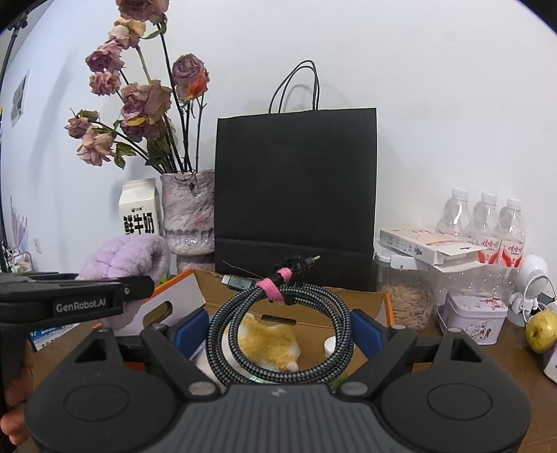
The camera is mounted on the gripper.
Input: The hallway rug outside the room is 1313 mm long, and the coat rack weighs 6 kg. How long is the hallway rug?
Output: 1313 mm
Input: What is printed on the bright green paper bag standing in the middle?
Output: The bag in the middle is black, not green, and no print is visible on it.
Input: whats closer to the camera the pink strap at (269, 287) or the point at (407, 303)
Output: pink strap
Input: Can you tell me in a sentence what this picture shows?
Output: A dark gripper or handheld device with a black coiled cord is in front of a table holding an open box, a large black paper bag, a vase of dried-looking flowers, plastic containers and clear bottles.
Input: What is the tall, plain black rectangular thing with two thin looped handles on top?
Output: It looks like a black paper shopping bag.
